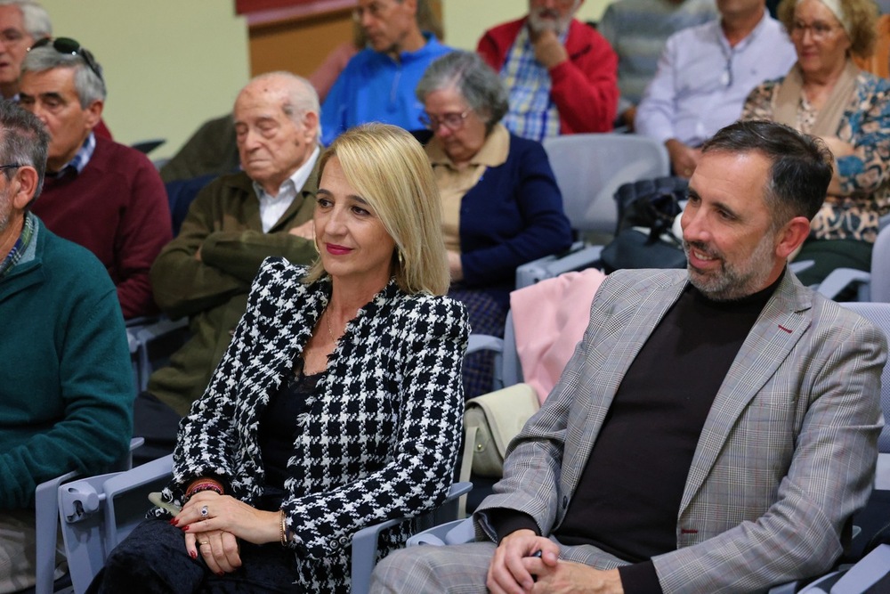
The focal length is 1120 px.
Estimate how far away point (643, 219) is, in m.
3.240
